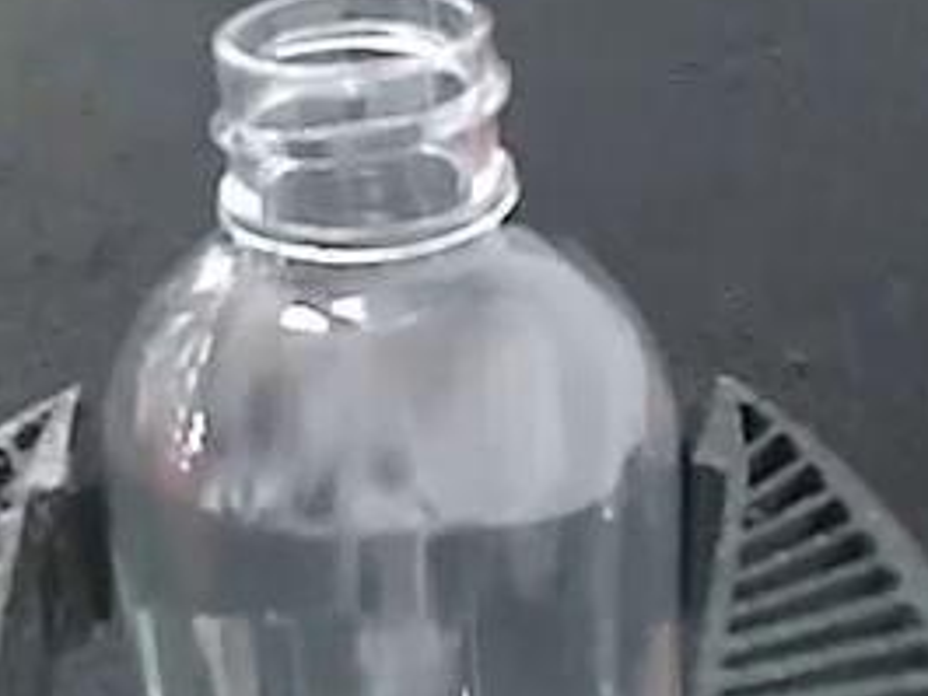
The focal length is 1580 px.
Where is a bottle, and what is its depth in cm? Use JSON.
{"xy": [393, 428], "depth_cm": 11.7}
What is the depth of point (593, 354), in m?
0.121
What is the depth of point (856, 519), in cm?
11.3
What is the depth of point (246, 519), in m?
0.119
